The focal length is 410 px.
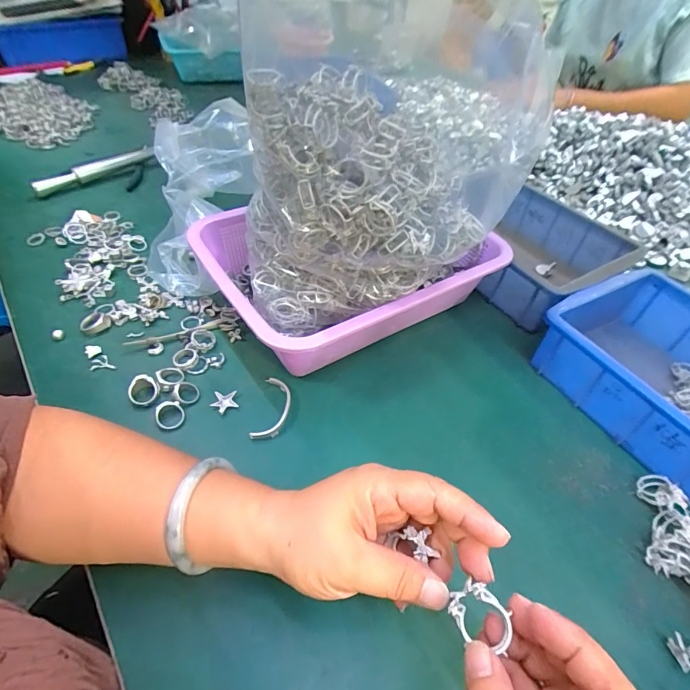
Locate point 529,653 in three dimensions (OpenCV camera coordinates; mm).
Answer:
(88, 147, 194)

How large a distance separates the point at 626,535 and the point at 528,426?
0.351 ft

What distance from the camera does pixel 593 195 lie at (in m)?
0.639

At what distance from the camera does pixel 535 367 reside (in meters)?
0.432

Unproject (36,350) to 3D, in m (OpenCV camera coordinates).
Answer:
(-0.305, 0.006, 0.402)

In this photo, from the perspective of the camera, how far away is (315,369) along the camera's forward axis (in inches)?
15.69

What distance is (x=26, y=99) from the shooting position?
73.8 cm

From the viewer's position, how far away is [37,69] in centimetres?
89.5

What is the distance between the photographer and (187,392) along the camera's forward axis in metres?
0.373

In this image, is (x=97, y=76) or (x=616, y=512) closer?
(x=616, y=512)

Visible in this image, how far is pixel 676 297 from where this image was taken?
43.8 centimetres

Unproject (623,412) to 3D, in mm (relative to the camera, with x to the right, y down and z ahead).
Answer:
(245, 60, 359)

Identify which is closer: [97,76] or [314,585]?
[314,585]

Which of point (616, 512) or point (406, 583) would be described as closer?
point (406, 583)

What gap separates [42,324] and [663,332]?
668mm

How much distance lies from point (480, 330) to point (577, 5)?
1082 millimetres

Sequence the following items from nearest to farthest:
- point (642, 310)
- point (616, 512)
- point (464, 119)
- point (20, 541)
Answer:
point (20, 541) < point (616, 512) < point (642, 310) < point (464, 119)

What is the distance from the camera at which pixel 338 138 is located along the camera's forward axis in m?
0.279

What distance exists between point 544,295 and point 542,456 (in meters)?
0.173

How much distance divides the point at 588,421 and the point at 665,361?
0.142 metres

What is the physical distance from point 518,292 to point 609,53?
0.902 metres

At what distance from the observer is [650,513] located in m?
0.328

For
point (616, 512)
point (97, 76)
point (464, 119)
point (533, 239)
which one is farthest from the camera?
point (97, 76)
